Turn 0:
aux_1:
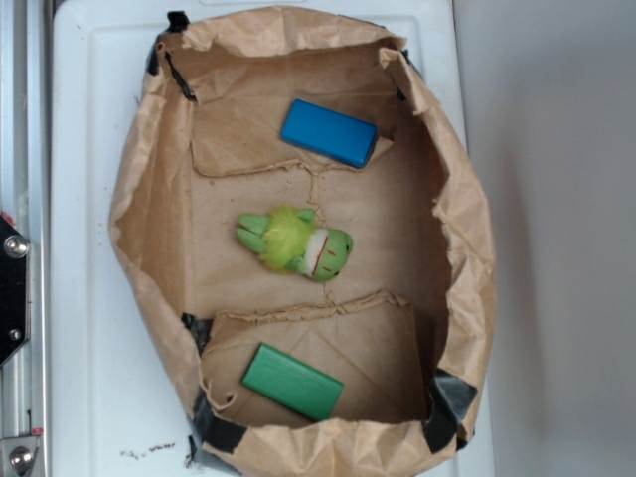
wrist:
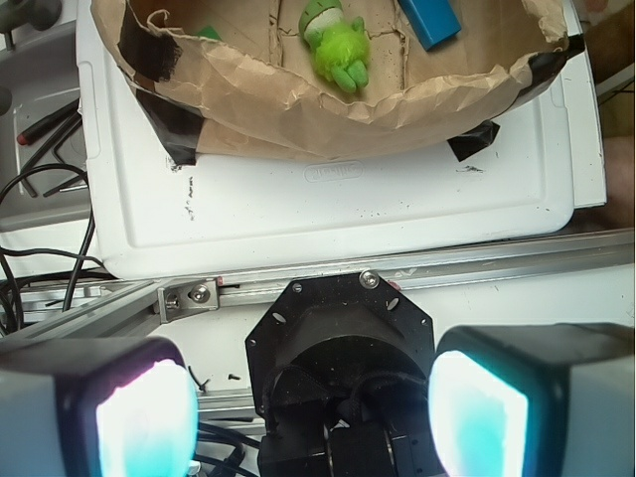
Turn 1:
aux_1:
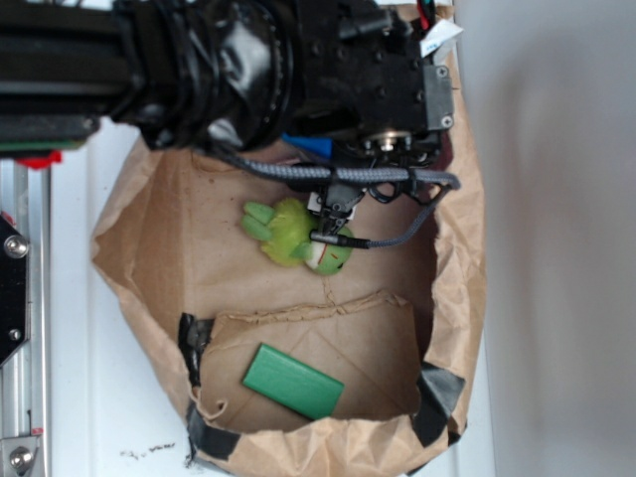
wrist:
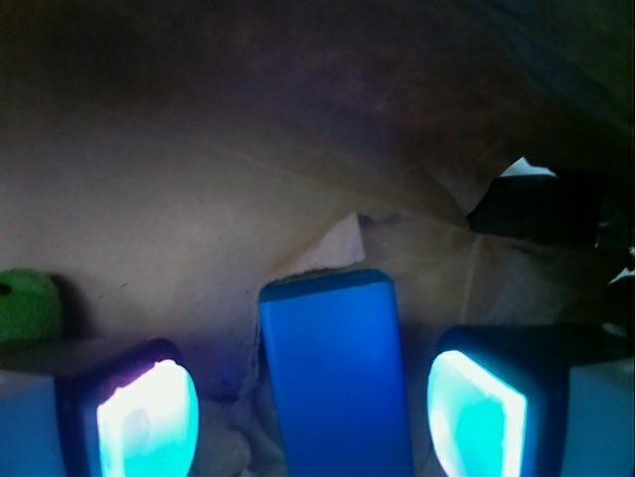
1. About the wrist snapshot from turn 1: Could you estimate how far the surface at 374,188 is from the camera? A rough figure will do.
The surface at 374,188 sits 105 mm from the camera.
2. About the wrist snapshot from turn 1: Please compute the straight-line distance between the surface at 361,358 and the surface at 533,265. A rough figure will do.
The estimated distance from the surface at 533,265 to the surface at 361,358 is 69 mm.
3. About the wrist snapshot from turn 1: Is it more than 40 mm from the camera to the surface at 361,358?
yes
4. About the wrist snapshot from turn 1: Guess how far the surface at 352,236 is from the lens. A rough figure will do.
The camera is separated from the surface at 352,236 by 96 mm.
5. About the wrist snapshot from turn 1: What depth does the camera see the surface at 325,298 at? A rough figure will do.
The distance between the lens and the surface at 325,298 is 76 mm.
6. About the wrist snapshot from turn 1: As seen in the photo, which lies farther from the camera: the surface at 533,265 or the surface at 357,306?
Of the surface at 533,265 and the surface at 357,306, the more remote from the camera is the surface at 533,265.
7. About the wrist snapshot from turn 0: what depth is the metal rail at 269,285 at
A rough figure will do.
The picture puts the metal rail at 269,285 at a depth of 290 mm.
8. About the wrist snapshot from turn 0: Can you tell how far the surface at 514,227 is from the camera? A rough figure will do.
The surface at 514,227 sits 275 mm from the camera.
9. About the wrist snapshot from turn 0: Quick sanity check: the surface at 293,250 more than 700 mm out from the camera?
no
